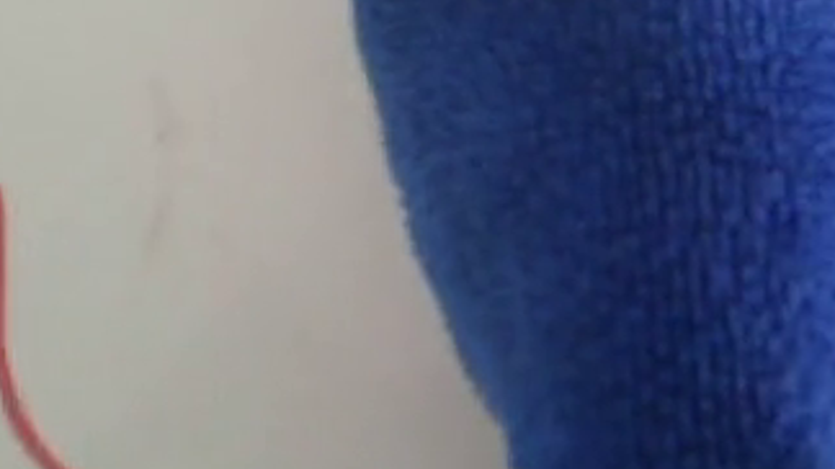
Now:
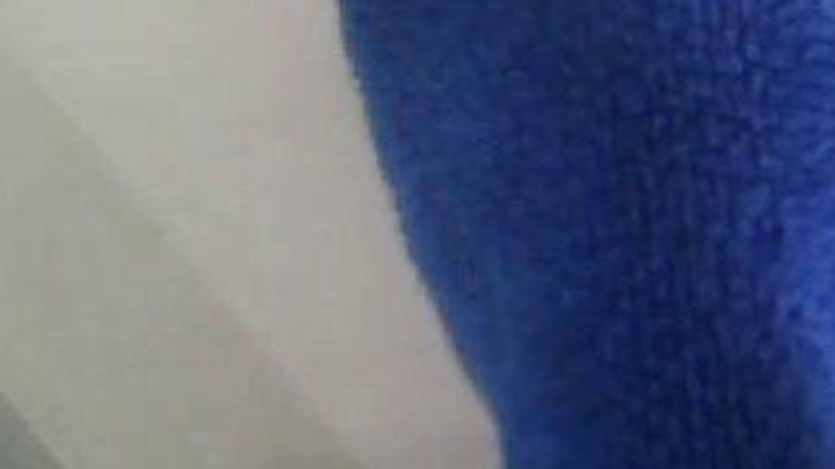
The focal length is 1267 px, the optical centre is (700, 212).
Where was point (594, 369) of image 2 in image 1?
moved
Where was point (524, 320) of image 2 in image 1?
moved
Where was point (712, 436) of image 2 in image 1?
moved
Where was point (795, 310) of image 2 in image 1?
moved
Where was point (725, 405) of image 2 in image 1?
moved
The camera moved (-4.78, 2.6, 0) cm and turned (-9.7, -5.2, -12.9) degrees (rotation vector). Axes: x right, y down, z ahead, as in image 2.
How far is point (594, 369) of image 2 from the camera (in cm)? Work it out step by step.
Match in image 1: it moved, so can't triangulate
Depth ≈ 8.8 cm
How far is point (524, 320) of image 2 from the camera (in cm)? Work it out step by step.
Match in image 1: it moved, so can't triangulate
Depth ≈ 9.1 cm
